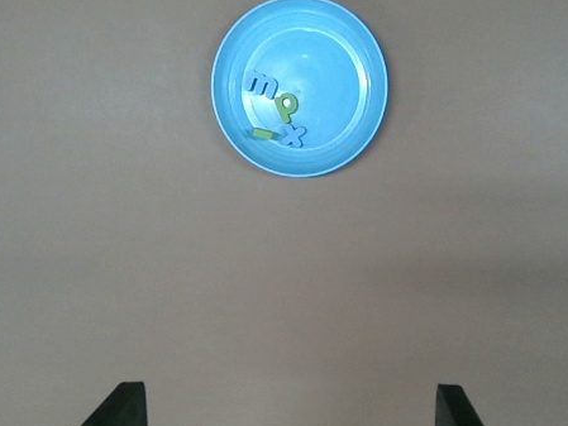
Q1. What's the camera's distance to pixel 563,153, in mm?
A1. about 554 millimetres

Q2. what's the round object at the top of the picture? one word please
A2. plate

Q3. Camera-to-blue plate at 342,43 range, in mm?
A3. about 554 millimetres

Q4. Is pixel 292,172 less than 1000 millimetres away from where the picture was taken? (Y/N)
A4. Y

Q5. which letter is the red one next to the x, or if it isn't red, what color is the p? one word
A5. green

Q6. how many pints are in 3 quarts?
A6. there are 6 pints in 3 quarts.

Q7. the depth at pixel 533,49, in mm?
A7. about 542 millimetres

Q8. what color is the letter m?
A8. the letter m is blue.

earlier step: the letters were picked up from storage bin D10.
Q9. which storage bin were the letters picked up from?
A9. they were picked up from bin D10.

